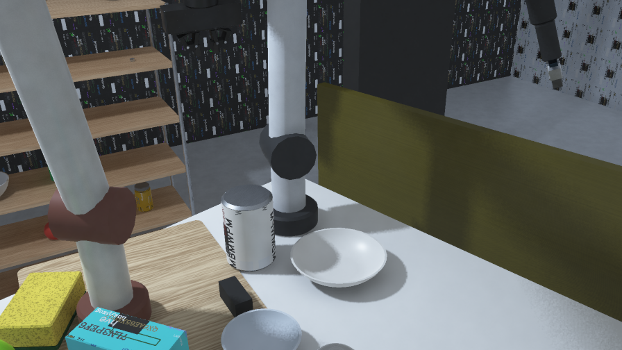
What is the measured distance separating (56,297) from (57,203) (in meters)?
0.15

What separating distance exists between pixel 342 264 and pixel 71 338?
0.45 m

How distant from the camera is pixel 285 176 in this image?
85.3 centimetres

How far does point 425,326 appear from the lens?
0.71m

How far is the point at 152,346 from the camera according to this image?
439mm

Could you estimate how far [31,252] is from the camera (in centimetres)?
200.9

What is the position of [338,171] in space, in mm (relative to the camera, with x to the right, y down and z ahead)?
(56, -8, 1138)

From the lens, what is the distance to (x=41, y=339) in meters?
0.67

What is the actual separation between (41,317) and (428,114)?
0.65 meters

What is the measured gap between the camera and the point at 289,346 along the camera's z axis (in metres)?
0.67

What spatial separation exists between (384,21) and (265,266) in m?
1.36

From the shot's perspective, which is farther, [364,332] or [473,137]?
[473,137]

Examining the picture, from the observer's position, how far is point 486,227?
36.14 inches

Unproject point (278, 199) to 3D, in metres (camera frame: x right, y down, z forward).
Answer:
(-0.053, 0.040, 0.895)

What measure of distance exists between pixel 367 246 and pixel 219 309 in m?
0.24

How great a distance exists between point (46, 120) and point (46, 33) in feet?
0.28

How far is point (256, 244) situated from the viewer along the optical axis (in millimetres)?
791

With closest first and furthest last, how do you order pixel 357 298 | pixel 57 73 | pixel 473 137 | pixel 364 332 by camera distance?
1. pixel 57 73
2. pixel 364 332
3. pixel 357 298
4. pixel 473 137

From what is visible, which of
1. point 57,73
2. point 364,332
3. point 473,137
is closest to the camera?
point 57,73

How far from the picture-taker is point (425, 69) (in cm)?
222.5

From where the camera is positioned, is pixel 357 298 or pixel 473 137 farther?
pixel 473 137

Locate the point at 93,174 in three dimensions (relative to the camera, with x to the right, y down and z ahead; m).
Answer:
(-0.237, 0.000, 0.602)

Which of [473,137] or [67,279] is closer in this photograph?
[67,279]
